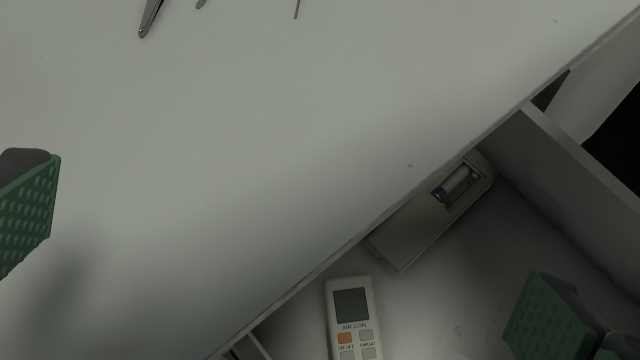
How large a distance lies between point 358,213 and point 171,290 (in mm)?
130

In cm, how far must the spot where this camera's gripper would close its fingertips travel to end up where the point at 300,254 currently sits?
21.3

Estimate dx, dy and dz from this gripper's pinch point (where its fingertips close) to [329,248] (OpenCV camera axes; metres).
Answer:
(0.013, 0.023, 0.212)

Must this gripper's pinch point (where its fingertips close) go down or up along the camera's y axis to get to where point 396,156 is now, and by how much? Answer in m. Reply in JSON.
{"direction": "up", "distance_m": 0.037}

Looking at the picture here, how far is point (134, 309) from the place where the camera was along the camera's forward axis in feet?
1.22

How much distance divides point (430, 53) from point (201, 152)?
7.13 inches

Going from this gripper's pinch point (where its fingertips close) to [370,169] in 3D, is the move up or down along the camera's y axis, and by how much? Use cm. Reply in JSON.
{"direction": "up", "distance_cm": 2.8}

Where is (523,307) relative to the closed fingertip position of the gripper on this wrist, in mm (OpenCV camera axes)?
(66, 16, 4)

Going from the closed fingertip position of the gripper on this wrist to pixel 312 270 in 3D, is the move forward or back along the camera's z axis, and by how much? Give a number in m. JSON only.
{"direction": "forward", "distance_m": 0.207}

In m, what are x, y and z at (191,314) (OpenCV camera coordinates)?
(-0.080, 0.084, 0.368)

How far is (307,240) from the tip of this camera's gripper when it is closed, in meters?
0.21

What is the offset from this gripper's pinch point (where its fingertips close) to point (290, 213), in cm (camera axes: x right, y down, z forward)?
(-1.3, 0.1, 22.2)

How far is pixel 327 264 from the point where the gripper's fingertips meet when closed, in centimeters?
22.1

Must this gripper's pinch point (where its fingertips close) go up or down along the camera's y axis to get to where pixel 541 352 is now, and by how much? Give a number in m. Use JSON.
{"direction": "down", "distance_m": 0.025}

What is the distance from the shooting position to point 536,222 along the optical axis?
569mm

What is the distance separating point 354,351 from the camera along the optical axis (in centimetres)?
51.2

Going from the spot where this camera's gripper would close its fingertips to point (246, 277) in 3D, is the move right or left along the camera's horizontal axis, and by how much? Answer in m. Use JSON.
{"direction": "left", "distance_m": 0.040}

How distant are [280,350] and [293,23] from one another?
11.25 inches

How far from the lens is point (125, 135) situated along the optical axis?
0.42 meters

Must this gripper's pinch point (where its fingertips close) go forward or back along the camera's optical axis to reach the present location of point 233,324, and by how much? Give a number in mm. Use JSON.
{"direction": "forward", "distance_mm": 196}
